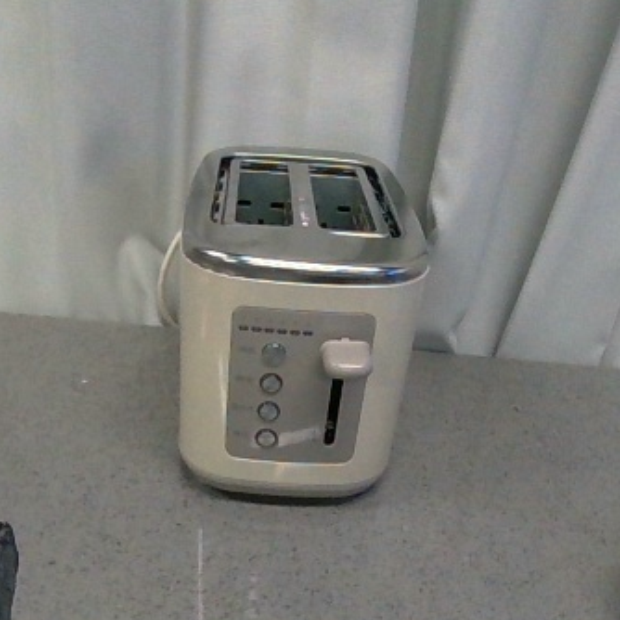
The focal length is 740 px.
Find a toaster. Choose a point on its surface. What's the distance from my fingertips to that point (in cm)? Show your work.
Where the fingertips would meet: at (323, 548), depth ≈ 10.2 cm
Toaster: at (349, 234), depth ≈ 44.2 cm
Forward = object depth - fingertip depth = 44.2 - 10.2 = 34.0 cm
Right of the fingertips ≈ 5.0 cm
Down from the fingertips ≈ -12.5 cm
Distance = sqrt(forward^2 + right^2 + down^2) = sqrt(34.0^2 + 5.0^2 + (-12.5)^2) = 36.6 cm
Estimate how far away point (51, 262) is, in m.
0.72
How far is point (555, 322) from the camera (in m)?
0.69
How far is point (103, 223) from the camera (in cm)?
69.1
